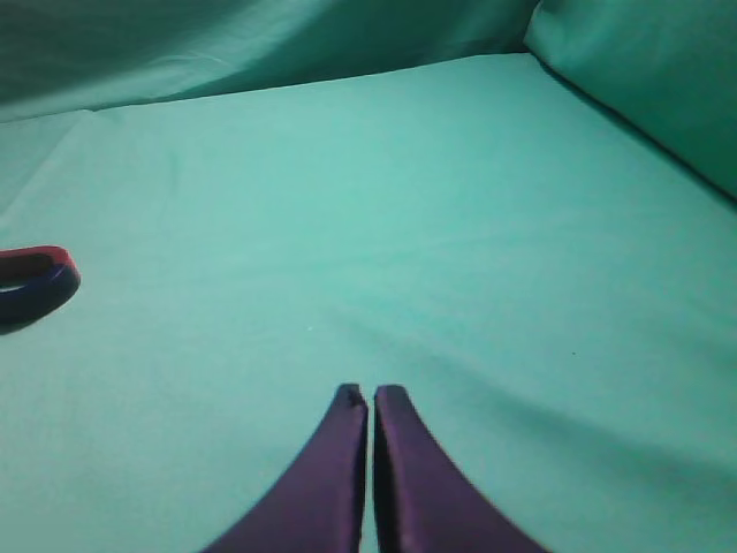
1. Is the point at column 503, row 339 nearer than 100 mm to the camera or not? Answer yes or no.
No.
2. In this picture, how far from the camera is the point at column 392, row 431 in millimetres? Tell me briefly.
It's about 90 mm away.
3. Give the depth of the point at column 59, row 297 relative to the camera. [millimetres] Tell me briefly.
It's roughly 386 mm from the lens.
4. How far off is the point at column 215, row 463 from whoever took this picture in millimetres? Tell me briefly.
Around 275 mm.
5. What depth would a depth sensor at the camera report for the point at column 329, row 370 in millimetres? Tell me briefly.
It's 312 mm away.
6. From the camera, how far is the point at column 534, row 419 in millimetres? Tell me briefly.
Looks like 271 mm.
